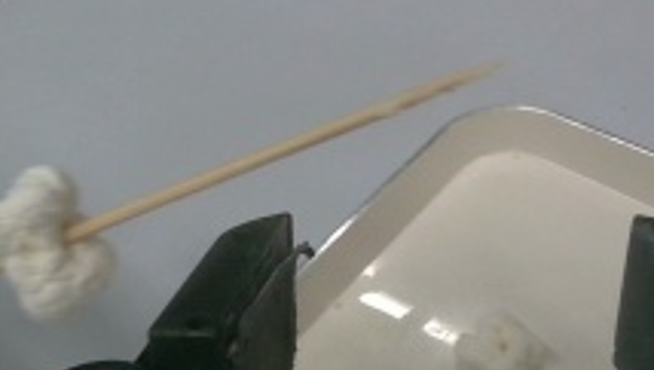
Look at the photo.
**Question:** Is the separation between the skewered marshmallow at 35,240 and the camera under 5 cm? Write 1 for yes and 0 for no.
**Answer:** 0

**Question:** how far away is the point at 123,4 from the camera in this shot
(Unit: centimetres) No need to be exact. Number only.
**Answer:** 39

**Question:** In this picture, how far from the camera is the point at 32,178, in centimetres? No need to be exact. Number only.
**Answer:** 11

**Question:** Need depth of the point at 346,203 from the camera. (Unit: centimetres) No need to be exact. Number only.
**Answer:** 25

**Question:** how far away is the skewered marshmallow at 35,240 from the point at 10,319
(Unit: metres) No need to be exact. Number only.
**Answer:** 0.16

